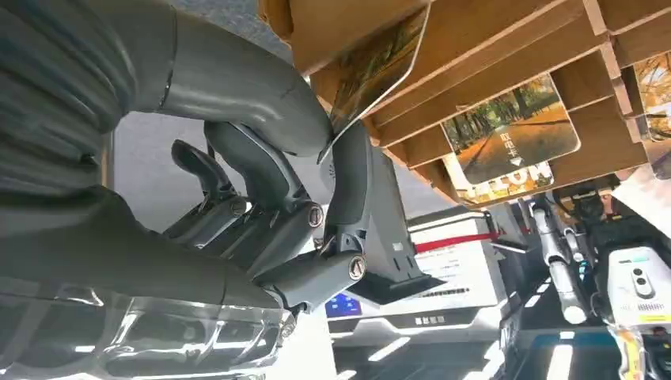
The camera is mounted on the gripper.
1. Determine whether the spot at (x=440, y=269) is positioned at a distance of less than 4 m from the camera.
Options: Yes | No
No
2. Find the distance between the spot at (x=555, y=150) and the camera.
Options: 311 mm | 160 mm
160 mm
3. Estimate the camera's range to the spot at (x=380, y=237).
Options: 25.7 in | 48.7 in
48.7 in
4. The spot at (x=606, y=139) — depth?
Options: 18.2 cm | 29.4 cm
18.2 cm
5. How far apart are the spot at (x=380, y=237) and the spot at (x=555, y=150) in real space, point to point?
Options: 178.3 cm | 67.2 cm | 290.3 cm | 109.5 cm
109.5 cm
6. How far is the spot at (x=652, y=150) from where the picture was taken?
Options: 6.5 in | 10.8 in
6.5 in
